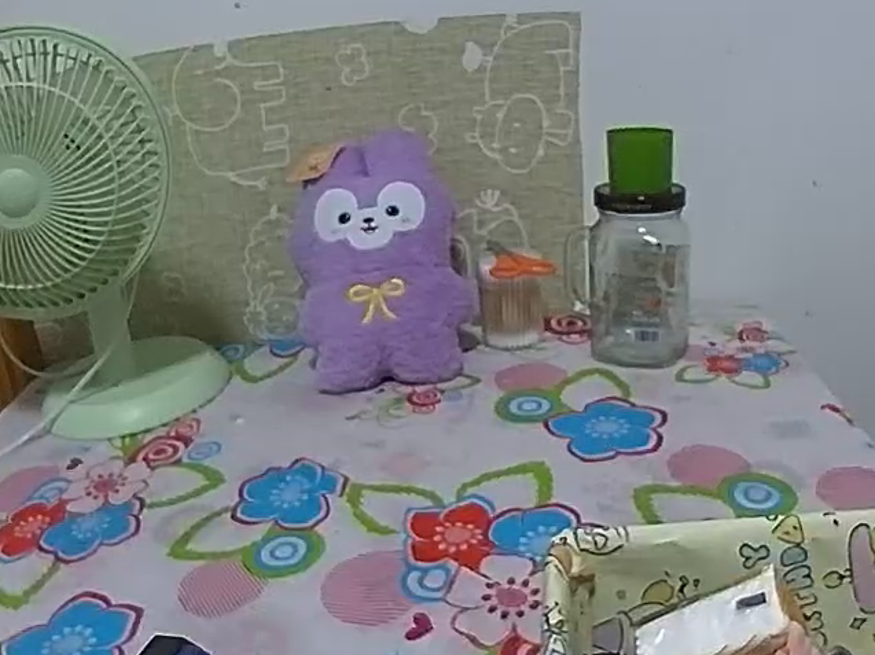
Rotating the image by a full turn, which half holds the green desk fan at (35,143), left or right? Answer: left
Splitting the picture with one vertical line so the green desk fan at (35,143) and the purple plush toy at (370,223) land on different sides, which side gets the purple plush toy at (370,223): right or left? Answer: right
